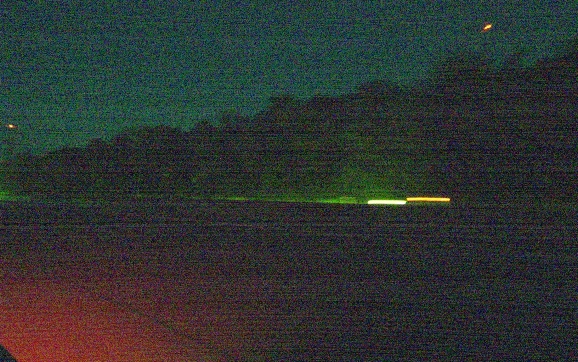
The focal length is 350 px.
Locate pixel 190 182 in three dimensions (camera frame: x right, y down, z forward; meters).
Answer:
(-15.65, 0.27, 55.88)

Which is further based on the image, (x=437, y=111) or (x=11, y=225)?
(x=437, y=111)

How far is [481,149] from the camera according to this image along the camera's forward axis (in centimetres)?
3038

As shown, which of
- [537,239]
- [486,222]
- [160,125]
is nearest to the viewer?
[537,239]

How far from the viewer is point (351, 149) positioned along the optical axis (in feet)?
120

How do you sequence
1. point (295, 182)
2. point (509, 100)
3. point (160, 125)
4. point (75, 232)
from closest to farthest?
point (75, 232), point (509, 100), point (295, 182), point (160, 125)

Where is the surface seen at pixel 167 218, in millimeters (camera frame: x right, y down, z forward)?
(-5608, 1667, 16197)

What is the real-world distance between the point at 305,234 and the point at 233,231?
2.43 m

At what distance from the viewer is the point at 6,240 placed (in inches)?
398

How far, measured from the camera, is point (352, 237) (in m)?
9.57

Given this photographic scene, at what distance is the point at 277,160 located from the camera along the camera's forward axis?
145 ft

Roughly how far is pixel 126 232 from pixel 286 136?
33.9 meters

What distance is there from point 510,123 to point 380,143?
35.1 ft

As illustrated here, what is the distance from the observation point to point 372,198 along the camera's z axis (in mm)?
35573

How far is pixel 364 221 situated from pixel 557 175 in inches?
937

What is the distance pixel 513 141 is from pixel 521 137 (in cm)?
391

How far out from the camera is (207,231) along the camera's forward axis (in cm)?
1146

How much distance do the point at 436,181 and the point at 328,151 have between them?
1201cm

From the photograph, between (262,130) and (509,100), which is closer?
(509,100)

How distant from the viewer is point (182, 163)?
2333 inches

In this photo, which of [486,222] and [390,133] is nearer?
[486,222]

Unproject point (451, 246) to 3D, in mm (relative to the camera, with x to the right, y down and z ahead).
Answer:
(3705, 1443, 8126)

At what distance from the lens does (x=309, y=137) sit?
44.2m
